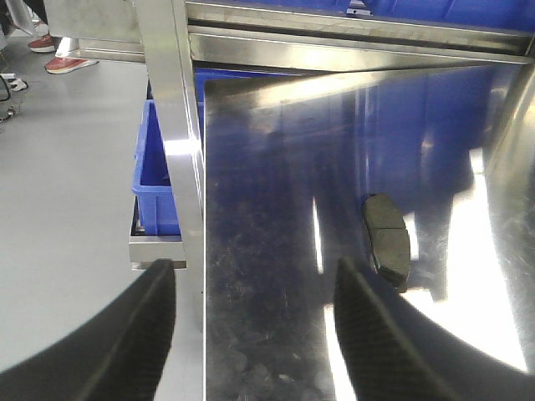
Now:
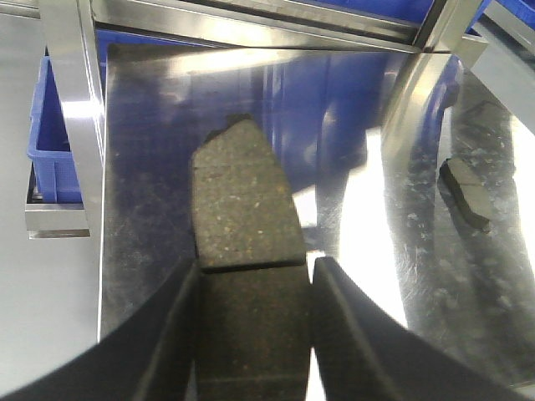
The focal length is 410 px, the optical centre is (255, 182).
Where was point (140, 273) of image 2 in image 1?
[243, 305]
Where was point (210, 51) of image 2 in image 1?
[302, 79]
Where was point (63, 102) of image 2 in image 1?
[165, 141]
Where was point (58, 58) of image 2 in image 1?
[159, 100]
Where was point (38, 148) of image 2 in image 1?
[141, 183]
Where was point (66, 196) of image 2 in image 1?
[166, 229]
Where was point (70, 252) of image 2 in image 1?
hidden
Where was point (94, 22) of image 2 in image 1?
[193, 60]
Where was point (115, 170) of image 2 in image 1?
[215, 199]
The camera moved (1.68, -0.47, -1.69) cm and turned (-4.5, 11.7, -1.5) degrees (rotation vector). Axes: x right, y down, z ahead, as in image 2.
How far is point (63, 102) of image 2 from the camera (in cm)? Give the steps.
Same point in image 1: (165, 141)
Lens distortion: small
Without the rotation = (165, 141) rotated by (4.5, -11.7, 1.5) degrees = (72, 100)
Parallax in x = 72 - 63 = 9 px, too small to triangulate
Depth: about 63.6 cm
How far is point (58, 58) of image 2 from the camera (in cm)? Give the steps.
Same point in image 1: (159, 100)
Lens distortion: small
Without the rotation = (159, 100) rotated by (4.5, -11.7, 1.5) degrees = (65, 54)
Parallax in x = 65 - 58 = 7 px, too small to triangulate
Depth: about 58.3 cm
